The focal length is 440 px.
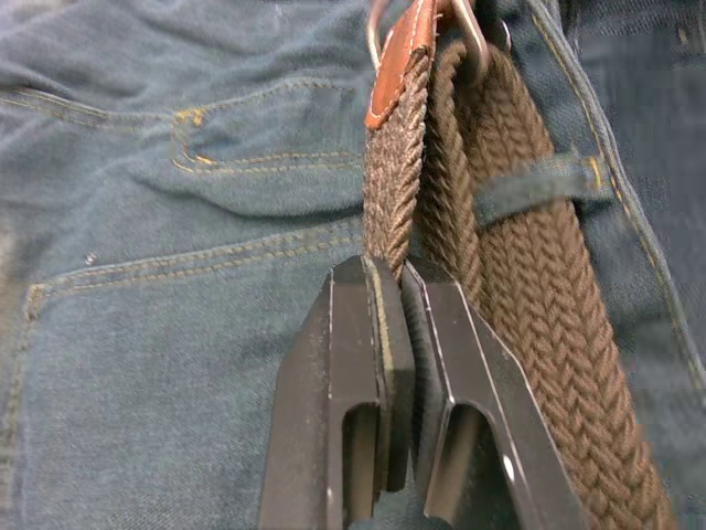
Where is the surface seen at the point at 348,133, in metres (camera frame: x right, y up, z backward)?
(-0.001, 0.055, -0.189)

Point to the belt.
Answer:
(389, 187)

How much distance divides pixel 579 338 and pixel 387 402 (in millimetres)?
56

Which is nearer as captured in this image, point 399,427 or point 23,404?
point 399,427

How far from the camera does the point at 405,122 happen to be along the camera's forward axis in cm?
9.2

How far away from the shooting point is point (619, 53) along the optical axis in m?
0.170

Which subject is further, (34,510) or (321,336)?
(34,510)

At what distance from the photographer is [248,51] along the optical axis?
0.236 metres

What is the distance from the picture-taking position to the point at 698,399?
4.56 inches

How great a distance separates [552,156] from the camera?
0.379 feet

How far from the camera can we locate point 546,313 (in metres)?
0.099

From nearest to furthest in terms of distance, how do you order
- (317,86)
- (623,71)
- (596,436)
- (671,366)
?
(596,436) → (671,366) → (623,71) → (317,86)

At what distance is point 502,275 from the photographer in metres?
0.106

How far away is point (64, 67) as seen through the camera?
0.819ft

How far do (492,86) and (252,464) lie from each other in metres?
0.144

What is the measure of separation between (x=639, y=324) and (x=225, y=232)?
0.156 m

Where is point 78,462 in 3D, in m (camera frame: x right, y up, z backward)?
(-0.109, -0.080, -0.172)

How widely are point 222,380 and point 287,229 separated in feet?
0.213
